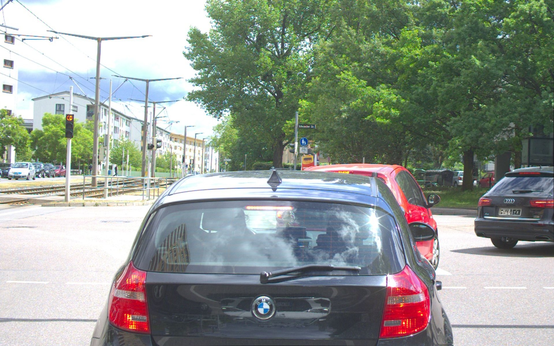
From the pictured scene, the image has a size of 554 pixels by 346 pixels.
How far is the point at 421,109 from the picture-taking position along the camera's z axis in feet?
142

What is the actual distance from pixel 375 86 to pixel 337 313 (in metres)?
47.2

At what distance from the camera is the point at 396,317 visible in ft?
13.9

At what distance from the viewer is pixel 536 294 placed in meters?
11.1

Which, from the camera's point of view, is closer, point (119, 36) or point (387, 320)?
point (387, 320)

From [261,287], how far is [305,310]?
21cm

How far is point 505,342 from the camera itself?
8202mm

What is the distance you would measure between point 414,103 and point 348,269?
39.7 meters

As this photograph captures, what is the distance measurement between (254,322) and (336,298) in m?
0.37

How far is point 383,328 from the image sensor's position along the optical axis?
4.08 meters

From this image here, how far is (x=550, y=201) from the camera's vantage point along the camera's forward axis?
51.7ft

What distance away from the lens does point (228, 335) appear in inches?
160

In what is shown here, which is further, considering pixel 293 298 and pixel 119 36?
pixel 119 36

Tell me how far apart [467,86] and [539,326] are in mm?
30327

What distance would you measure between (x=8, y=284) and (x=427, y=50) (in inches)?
1445

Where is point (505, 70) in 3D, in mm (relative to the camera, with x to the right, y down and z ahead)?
(8364, -3596, 35977)

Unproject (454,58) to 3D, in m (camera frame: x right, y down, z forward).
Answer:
(7.61, -4.67, 42.00)

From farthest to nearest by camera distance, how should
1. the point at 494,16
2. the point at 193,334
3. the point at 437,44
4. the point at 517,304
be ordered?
the point at 437,44 > the point at 494,16 > the point at 517,304 > the point at 193,334

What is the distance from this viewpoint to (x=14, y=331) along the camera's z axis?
846 cm

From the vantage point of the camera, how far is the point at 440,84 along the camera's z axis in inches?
1717

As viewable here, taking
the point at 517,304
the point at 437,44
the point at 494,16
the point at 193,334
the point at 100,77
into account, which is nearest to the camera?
the point at 193,334

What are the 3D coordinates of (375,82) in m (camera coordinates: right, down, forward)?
(5.11, -4.38, 50.23)

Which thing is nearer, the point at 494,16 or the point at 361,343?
the point at 361,343
